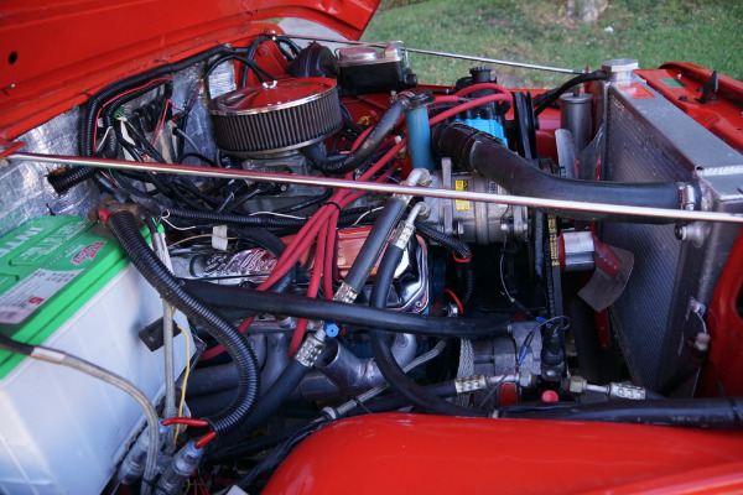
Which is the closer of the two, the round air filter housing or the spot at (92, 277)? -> The spot at (92, 277)
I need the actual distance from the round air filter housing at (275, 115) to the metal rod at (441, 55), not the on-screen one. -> 83 centimetres
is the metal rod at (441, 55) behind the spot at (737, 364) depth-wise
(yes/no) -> Yes
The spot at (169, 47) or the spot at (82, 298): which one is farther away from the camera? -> The spot at (169, 47)
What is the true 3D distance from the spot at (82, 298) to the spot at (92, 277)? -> 4 centimetres
